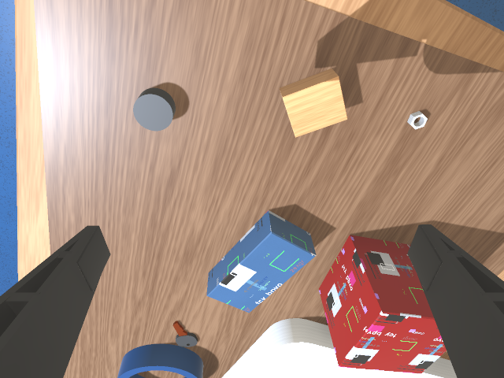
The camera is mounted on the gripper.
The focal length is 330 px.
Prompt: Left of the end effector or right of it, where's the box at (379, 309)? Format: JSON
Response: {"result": "right"}

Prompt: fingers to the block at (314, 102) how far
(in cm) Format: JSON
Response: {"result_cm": 11}

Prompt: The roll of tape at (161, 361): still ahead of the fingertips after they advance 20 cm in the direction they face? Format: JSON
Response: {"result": false}

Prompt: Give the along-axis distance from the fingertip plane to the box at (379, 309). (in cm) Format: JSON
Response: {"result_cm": 5}

